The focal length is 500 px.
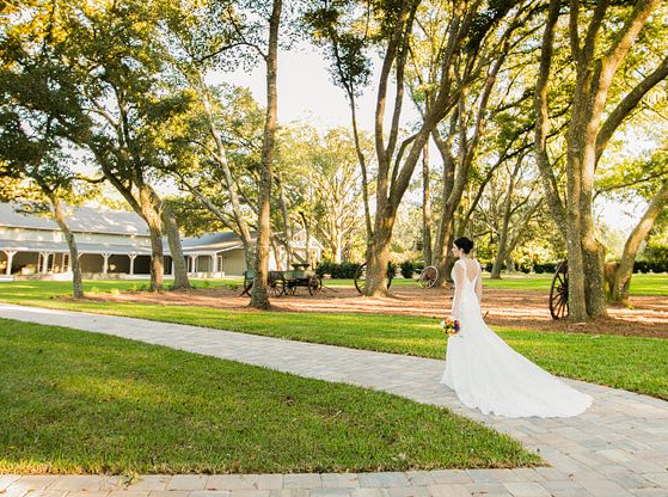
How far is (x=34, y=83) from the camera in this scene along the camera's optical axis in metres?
16.5

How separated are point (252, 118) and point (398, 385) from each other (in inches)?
984

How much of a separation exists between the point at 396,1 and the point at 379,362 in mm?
13173

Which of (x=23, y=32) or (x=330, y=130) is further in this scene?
(x=330, y=130)

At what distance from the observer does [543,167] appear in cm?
1243

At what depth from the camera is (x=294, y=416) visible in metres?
4.90

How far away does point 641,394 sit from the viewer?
18.7 feet

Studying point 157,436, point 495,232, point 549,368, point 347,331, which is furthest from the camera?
point 495,232

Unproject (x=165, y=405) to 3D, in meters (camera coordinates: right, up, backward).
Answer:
(-1.69, -1.58, -5.28)

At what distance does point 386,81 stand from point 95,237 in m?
35.7

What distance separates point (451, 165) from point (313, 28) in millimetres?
9536

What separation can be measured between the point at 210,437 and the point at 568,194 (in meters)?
9.69

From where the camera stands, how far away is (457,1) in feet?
53.8

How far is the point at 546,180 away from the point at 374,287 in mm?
8319

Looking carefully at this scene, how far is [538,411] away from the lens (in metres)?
5.04

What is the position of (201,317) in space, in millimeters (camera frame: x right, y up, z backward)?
(-3397, -1736, -13220)

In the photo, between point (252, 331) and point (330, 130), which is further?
point (330, 130)

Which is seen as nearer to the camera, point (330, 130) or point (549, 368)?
point (549, 368)

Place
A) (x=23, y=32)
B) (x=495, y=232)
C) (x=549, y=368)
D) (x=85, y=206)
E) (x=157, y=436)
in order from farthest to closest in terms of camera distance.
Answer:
(x=85, y=206), (x=495, y=232), (x=23, y=32), (x=549, y=368), (x=157, y=436)

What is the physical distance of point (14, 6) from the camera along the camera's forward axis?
1438 centimetres

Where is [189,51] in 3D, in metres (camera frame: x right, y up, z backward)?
(-5.60, 7.69, -19.12)

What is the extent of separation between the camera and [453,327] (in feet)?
18.7

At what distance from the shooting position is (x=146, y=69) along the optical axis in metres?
20.7
